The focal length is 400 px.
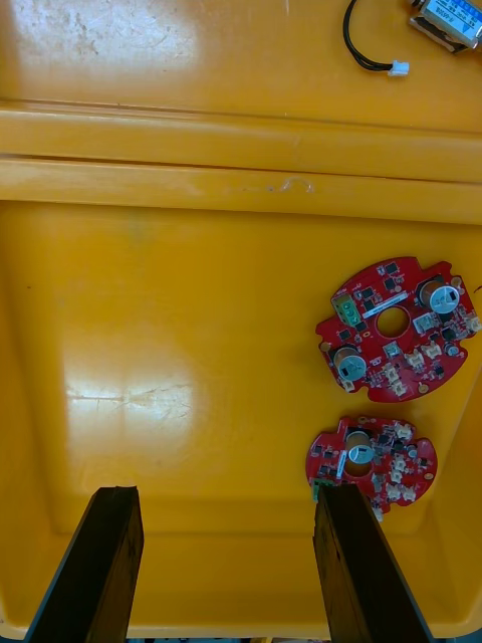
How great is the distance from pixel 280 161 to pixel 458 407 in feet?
0.735

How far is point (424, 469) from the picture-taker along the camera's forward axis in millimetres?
276

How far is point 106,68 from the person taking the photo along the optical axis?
185 mm

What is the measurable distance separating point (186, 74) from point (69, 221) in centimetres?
9.6

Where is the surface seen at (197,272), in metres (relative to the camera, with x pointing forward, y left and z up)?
(0.228, 0.020, 0.022)

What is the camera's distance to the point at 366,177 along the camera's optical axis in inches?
5.82

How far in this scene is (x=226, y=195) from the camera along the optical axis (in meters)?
0.149

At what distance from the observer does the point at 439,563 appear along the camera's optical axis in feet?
0.975

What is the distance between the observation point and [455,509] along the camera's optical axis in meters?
0.286

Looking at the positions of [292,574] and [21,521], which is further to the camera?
[292,574]

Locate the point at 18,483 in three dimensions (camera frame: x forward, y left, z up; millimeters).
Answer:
(260, 142, -114)

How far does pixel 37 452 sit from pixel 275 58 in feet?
0.936

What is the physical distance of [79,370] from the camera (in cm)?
25.3

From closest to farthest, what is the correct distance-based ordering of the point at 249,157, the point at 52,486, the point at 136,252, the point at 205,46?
the point at 249,157, the point at 205,46, the point at 136,252, the point at 52,486

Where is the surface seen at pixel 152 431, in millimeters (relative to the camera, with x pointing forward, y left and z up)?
(275, 55, -84)

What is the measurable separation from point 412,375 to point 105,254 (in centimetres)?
19.7

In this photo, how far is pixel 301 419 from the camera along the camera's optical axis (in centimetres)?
27.4

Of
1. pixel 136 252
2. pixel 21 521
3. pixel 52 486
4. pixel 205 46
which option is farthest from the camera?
pixel 52 486

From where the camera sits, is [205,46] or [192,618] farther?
[192,618]

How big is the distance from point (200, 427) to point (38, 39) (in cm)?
23.6

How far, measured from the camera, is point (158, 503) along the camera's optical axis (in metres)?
0.305

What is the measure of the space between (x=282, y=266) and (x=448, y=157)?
102 millimetres
